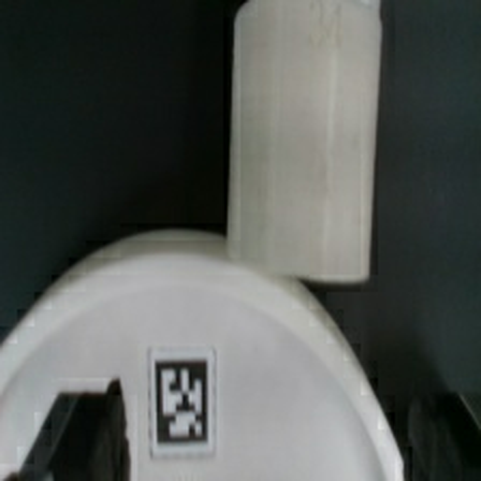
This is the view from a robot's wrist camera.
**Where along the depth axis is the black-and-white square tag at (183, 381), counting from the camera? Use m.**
0.129 m.

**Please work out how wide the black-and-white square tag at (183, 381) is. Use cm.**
2.4 cm.

